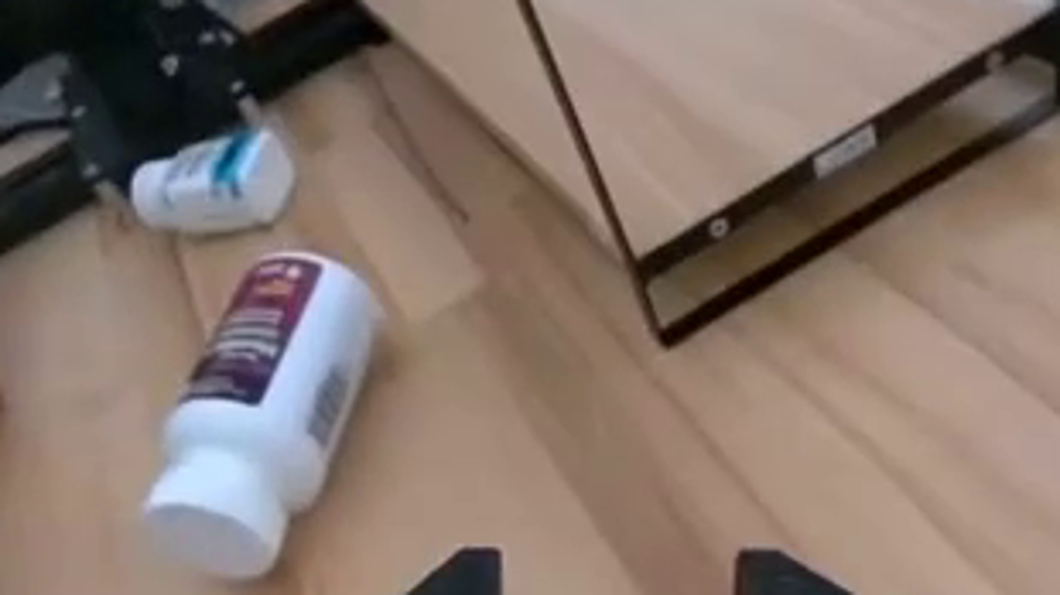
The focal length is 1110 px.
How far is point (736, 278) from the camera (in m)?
0.45
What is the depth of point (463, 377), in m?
0.48
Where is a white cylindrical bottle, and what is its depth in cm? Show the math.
Pixel: (210, 189)
Edge pixels: (131, 201), (292, 168)
Size in the image = sqrt((292 - 131)^2 + (201 - 168)^2) = 164 px
Real size ≈ 9.5 cm
Depth = focal length * real size / size in the image = 1110 * 9.5 / 164 = 64.3 cm
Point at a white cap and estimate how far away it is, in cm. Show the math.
Pixel: (217, 514)
Edge pixels: (156, 482), (278, 543)
Size in the image = sqrt((278 - 156)^2 + (543 - 482)^2) = 136 px
Real size ≈ 4.9 cm
Depth = focal length * real size / size in the image = 1110 * 4.9 / 136 = 40.0 cm
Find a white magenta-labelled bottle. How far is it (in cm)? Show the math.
Pixel: (278, 374)
Edge pixels: (188, 565), (338, 265)
Size in the image = sqrt((338 - 188)^2 + (565 - 265)^2) = 335 px
Real size ≈ 13.5 cm
Depth = focal length * real size / size in the image = 1110 * 13.5 / 335 = 44.7 cm
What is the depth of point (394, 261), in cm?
55.5
